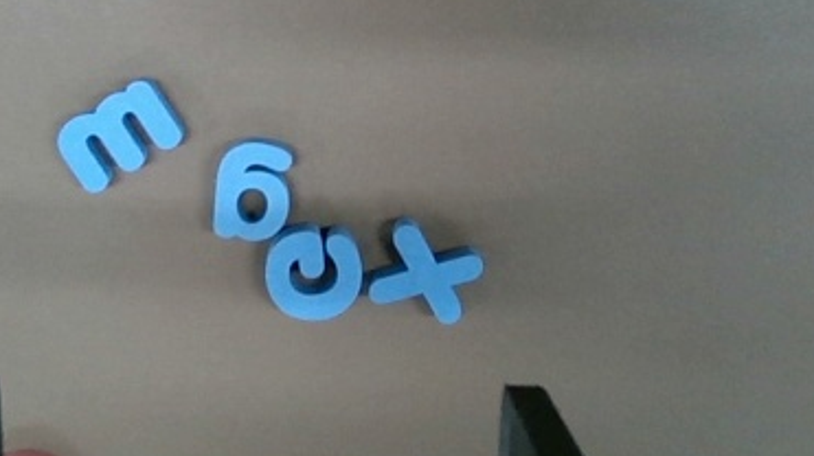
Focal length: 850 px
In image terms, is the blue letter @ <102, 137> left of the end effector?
Yes.
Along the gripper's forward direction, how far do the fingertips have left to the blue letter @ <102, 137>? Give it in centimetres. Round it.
11 centimetres.
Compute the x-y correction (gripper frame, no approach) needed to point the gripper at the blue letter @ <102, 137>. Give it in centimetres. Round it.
5 centimetres to the left and 4 centimetres up.
